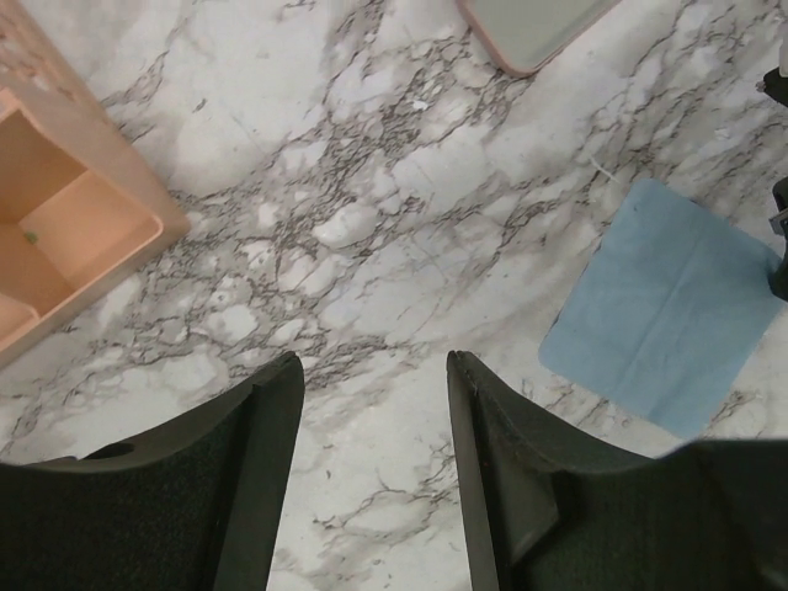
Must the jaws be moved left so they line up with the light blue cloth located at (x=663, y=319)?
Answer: nope
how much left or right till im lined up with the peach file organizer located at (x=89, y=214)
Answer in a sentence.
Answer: Centering the tool tip on the peach file organizer located at (x=89, y=214) calls for a sideways translation of 6.9 in left.
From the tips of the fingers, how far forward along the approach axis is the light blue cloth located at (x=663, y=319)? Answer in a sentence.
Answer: For the fingertips to be even with the light blue cloth located at (x=663, y=319), the arm must advance 4.5 in.
